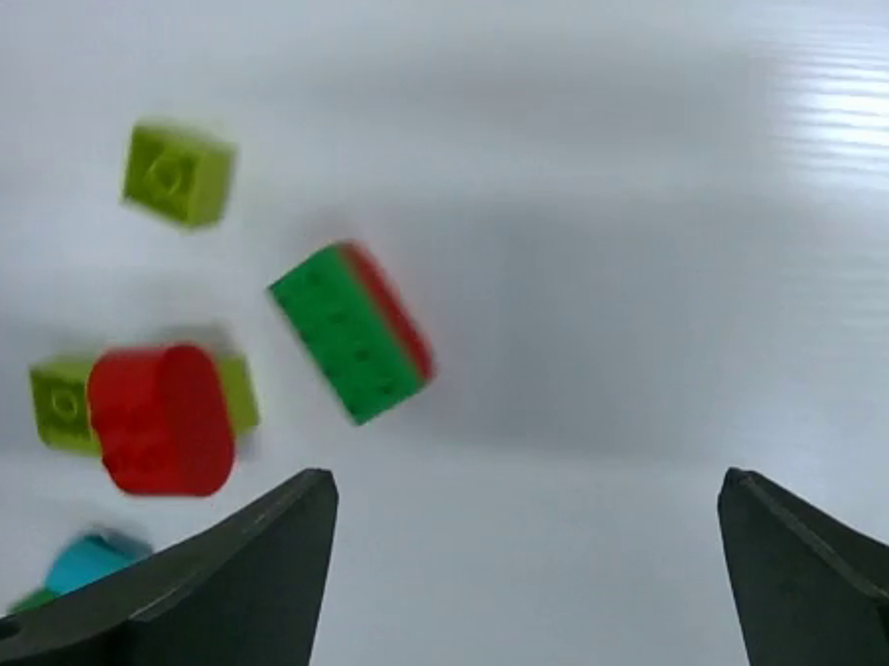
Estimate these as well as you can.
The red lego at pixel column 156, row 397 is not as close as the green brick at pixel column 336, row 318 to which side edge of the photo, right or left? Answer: right
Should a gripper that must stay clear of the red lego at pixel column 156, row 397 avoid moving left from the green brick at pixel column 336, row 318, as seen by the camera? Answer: yes
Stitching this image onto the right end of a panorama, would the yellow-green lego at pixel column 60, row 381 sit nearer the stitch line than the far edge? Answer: yes
